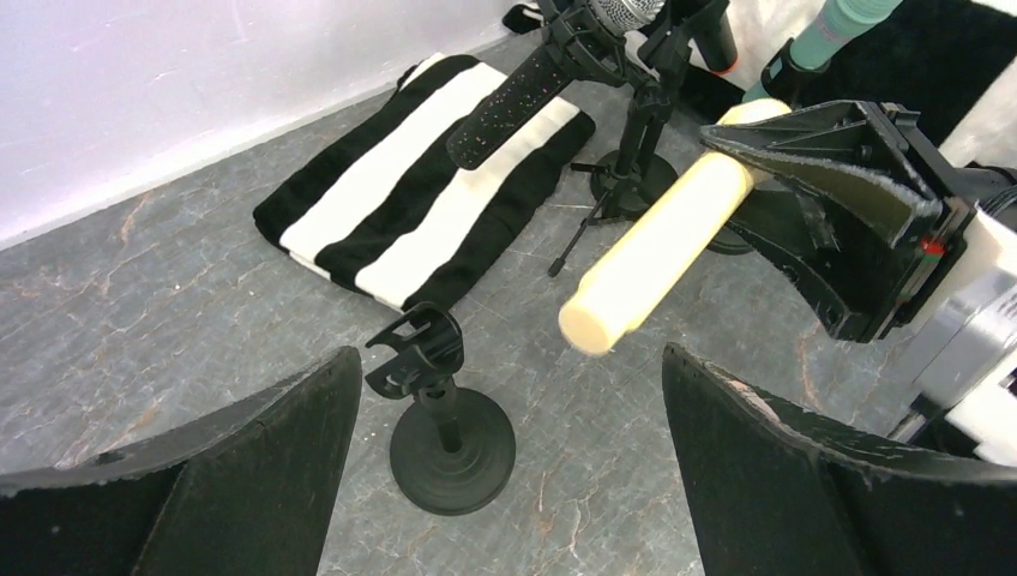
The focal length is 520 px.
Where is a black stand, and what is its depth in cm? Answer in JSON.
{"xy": [453, 437], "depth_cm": 42.8}
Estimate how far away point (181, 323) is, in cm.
52.3
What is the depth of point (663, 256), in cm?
22.7
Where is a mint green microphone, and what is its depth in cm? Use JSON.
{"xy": [795, 59], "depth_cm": 45.7}
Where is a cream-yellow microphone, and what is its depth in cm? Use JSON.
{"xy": [630, 279], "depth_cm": 21.5}
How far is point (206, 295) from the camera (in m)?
0.54
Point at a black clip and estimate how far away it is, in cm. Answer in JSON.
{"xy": [428, 359], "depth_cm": 27.7}
